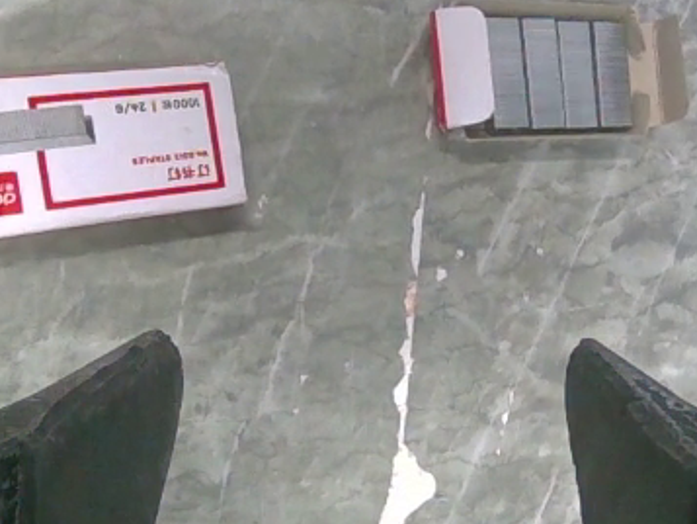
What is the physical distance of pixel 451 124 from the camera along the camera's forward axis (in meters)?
0.243

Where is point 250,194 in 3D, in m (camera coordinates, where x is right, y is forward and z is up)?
(-0.027, 0.236, 0.019)

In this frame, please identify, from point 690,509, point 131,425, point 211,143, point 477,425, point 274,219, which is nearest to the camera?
point 690,509

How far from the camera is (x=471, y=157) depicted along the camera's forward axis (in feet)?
0.854

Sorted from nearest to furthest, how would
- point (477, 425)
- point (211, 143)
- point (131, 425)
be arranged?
point (131, 425), point (211, 143), point (477, 425)

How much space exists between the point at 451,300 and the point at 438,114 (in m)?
0.056

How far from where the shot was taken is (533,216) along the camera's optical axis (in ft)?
0.879

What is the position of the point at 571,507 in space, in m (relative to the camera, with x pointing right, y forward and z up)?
(0.073, 0.272, -0.080)

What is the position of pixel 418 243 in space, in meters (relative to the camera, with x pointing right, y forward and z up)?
(0.022, 0.254, 0.006)

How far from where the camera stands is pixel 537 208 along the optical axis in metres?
0.268

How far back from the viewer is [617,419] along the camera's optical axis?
112mm

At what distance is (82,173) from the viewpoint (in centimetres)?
20.6

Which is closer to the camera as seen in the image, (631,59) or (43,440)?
(43,440)

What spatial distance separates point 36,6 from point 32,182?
0.160 feet

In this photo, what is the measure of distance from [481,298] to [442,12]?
0.284ft

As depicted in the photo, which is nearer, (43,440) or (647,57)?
(43,440)

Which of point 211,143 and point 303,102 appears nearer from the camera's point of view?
point 211,143

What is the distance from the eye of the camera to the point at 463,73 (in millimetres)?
240

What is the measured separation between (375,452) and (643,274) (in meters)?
0.112

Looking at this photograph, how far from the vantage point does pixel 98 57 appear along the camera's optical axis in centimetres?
22.3

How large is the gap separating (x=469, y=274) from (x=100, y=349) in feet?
0.360

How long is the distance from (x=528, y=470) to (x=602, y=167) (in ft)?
0.337

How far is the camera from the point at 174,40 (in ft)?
0.753
